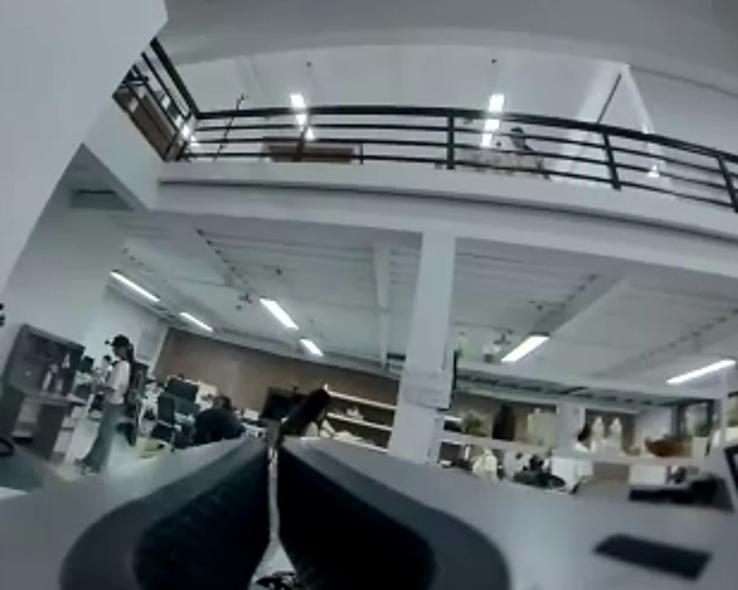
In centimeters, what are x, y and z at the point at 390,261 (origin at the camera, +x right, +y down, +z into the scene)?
(21.5, -32.5, 357.3)

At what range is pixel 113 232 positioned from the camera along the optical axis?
373.6 cm

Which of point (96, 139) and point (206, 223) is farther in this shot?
point (206, 223)

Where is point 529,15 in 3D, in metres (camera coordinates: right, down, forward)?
(1.985, -3.023, 3.387)

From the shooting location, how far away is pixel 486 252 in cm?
255.9

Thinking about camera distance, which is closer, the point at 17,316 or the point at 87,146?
the point at 87,146

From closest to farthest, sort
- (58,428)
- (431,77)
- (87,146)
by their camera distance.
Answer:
(87,146) → (58,428) → (431,77)

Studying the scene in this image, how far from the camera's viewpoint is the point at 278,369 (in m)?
6.812

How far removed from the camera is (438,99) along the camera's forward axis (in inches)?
230.36

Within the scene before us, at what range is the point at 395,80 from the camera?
5.595 meters

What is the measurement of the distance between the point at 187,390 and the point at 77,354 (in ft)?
7.138

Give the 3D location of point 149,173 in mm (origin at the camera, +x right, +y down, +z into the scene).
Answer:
(-1889, -1071, 2626)

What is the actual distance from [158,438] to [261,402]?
6.743 feet

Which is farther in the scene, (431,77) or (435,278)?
(431,77)

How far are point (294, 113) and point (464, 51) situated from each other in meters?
3.470

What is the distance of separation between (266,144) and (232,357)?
4.826 m

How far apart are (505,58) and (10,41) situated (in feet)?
20.511

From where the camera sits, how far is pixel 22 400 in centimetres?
238.0

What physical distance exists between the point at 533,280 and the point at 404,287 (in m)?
1.322

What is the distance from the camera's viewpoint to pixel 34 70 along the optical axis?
0.443 m

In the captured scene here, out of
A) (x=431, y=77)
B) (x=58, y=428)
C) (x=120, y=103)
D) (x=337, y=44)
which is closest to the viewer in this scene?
(x=120, y=103)

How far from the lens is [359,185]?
253.0cm

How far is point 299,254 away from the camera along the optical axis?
376.3cm
